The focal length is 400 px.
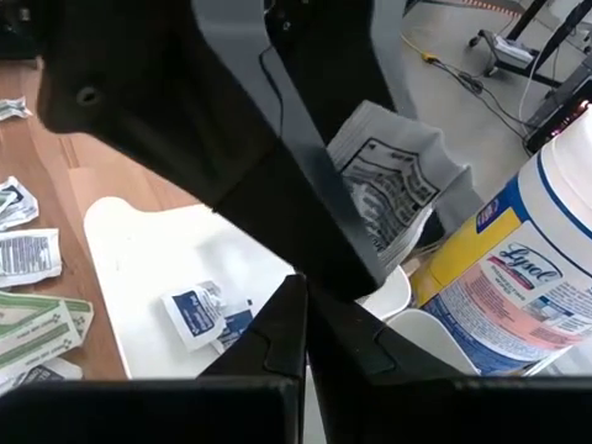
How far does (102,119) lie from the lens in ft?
0.285

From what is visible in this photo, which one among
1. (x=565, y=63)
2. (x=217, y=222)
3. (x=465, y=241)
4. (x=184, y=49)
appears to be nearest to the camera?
(x=184, y=49)

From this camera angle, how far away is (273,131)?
0.234 ft

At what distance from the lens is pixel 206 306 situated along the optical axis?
0.300m

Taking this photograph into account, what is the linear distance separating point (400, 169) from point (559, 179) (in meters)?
0.180

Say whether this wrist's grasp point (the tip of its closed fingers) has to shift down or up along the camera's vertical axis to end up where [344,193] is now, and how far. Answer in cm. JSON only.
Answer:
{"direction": "up", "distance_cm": 2.4}

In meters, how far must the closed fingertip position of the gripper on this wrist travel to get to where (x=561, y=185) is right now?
0.188

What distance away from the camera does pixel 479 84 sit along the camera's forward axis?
9.511 feet

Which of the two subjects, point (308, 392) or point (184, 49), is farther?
point (308, 392)

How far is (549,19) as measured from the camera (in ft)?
11.057

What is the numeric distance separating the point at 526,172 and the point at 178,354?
0.851 feet

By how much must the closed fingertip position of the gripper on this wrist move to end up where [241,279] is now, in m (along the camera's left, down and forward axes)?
(0.050, 0.030, 0.222)

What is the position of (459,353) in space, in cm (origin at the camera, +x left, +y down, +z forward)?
(-10.6, 8.6, 26.6)

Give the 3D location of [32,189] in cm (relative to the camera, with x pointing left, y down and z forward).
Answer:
(22.1, -2.7, 32.0)

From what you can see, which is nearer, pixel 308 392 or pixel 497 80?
pixel 308 392

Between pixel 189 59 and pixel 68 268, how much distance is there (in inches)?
10.71

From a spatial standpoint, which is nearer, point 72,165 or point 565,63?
point 72,165

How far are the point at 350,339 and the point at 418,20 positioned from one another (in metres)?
3.861

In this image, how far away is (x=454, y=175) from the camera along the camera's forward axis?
0.090 meters

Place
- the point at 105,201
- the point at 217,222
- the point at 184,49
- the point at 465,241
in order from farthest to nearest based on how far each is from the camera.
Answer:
the point at 217,222
the point at 465,241
the point at 105,201
the point at 184,49

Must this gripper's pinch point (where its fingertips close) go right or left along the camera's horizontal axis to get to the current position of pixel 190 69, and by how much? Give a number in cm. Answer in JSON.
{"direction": "left", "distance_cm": 2.5}

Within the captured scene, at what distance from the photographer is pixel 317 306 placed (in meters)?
0.086

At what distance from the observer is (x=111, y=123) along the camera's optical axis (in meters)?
0.089

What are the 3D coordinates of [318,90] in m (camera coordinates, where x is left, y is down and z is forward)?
(-0.007, -0.039, 0.119)

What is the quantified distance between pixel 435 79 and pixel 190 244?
2.824 m

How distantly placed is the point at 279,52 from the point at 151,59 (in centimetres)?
5.8

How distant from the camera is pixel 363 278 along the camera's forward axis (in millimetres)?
84
